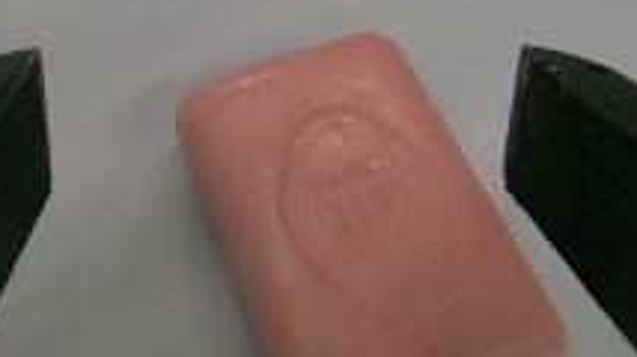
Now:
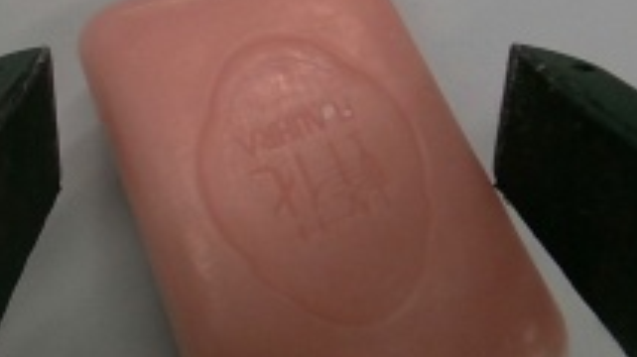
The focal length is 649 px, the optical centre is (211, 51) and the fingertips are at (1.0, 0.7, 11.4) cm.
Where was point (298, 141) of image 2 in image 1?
[354, 185]
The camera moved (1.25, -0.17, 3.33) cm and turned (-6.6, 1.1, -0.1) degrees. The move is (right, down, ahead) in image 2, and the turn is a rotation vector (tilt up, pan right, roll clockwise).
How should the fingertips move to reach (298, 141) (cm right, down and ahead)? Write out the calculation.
Match in image 1: (354, 185)
Lens distortion: small
Without the rotation = (354, 185) rotated by (6.6, -1.1, 0.1) degrees = (339, 108)
Shift in x = 339 - 298 = 41 px
Pixels from centre = 339 - 211 = 128 px
Depth = (focal length * move right - pixels from centre * move ahead) / shift = (649 * 1.25 - 128 * 3.33) / 41 = (811.25 - 426.24) / 41 = 385.01 / 41 = 9.4 cm
Right of the camera = (x - centre x) * depth / focal length = (298 - 211) * 9.4 / 649 = 1.3 cm
Down from the camera = (y - centre y) * depth / focal length = (141 - 51) * 9.4 / 649 = 1.3 cm
Offset = (right, down, depth) - fingertips = (1.3, 1.3, 9.4) - (1.0, 0.7, 11.4) = (0.3, 0.6, -2.0) cm
Between the fingers? yes
